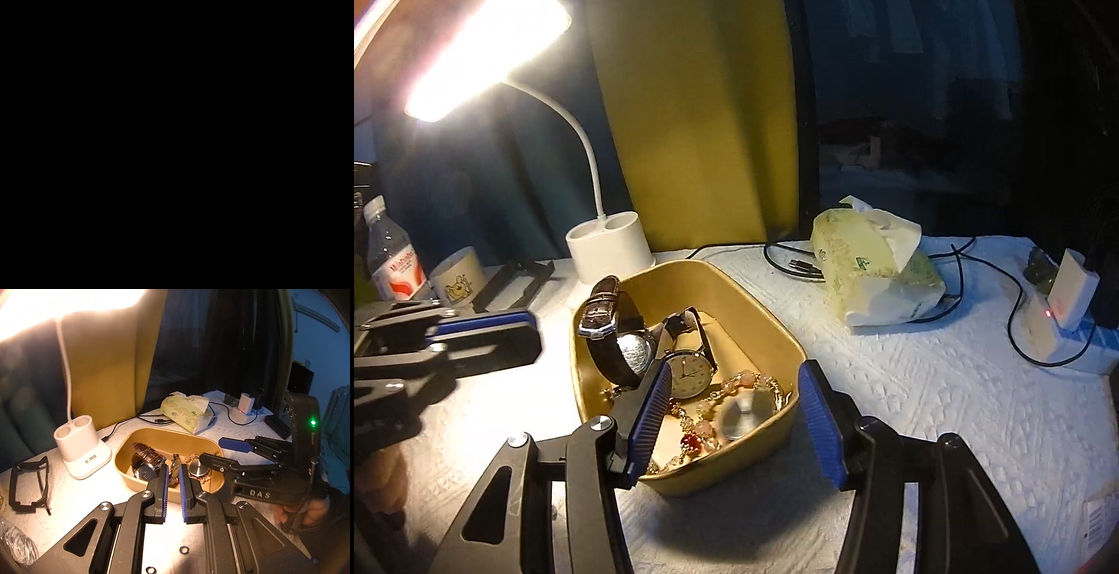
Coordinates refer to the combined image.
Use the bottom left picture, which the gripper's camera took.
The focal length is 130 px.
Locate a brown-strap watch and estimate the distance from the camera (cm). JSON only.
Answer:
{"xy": [148, 455], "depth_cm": 16.5}

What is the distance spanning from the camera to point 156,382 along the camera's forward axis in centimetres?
47.7

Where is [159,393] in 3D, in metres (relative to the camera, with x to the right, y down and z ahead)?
(-0.050, -0.141, 0.481)

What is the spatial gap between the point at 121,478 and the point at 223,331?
3.094 ft

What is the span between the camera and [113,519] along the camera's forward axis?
0.061 meters

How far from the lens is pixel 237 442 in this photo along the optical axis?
0.195m

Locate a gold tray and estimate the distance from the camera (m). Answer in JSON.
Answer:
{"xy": [152, 433], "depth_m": 0.253}

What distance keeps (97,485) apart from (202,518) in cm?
20.1

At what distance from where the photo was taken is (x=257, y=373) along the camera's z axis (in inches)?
29.99

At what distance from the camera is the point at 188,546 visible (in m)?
0.133

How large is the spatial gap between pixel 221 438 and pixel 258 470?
99mm

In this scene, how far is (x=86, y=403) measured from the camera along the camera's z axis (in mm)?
256

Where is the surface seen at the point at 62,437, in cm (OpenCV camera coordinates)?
(-20.8, 1.0, 18.9)

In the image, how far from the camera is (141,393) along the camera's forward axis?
0.361 m

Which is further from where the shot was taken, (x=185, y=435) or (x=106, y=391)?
(x=106, y=391)

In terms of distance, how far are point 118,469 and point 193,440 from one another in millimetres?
138

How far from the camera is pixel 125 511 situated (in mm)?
62

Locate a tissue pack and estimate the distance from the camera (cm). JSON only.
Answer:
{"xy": [185, 412], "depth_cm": 31.5}

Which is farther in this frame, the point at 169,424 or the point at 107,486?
the point at 169,424

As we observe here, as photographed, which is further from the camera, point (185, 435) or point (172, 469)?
point (185, 435)
